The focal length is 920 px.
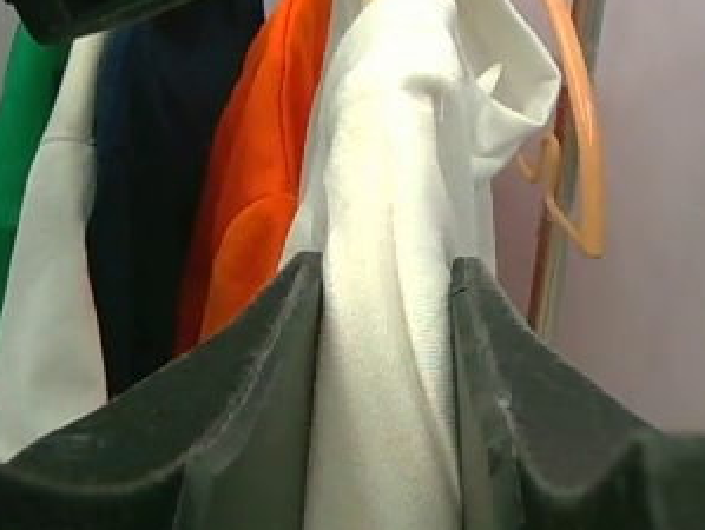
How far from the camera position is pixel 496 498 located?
0.070 metres

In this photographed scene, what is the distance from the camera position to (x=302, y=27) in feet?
1.308

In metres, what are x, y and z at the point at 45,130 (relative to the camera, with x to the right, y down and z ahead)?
(-0.130, -0.058, 0.399)

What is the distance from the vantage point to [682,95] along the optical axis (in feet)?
2.213

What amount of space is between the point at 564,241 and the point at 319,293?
0.519 m

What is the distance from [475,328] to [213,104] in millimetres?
366

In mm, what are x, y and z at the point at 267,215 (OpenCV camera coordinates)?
(-32, -19, 354)

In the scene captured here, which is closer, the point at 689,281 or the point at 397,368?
the point at 397,368

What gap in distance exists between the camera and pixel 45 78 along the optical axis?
1.327 ft

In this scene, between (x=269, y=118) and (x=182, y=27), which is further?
(x=182, y=27)

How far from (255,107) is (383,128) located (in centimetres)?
23.8

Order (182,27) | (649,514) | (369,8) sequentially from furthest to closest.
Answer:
(182,27) → (369,8) → (649,514)

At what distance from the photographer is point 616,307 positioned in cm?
77.5

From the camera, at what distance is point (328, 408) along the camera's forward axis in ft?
0.414

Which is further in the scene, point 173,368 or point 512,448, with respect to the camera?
point 173,368

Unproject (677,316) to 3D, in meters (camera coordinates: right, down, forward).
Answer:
(0.268, 0.043, 0.745)

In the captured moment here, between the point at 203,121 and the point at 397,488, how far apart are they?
0.343 meters

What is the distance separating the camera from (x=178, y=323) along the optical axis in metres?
0.423

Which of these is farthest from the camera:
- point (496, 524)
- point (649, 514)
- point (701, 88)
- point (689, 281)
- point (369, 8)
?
point (689, 281)

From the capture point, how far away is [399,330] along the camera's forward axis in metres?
0.126

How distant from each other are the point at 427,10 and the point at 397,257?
0.055 m

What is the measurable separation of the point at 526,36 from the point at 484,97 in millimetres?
38

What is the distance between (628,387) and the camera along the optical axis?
798mm
